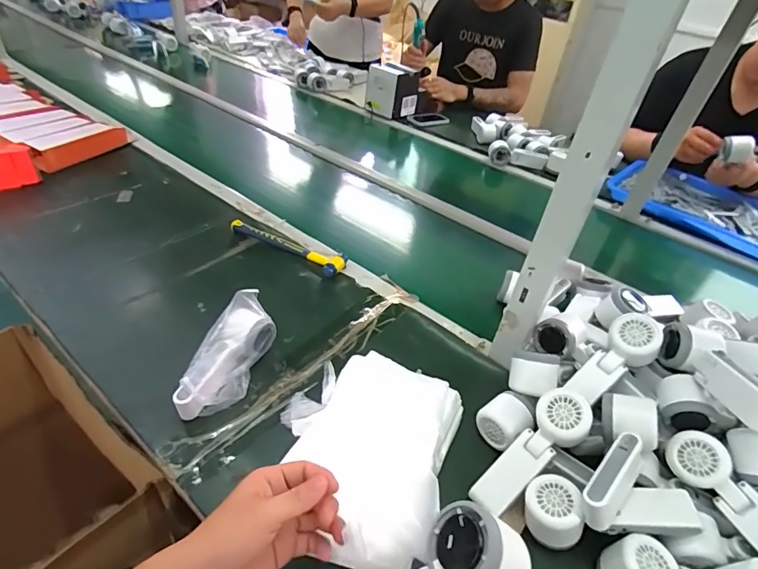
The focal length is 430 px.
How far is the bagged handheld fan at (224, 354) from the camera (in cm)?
56.8
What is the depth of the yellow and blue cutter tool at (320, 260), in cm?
81.2
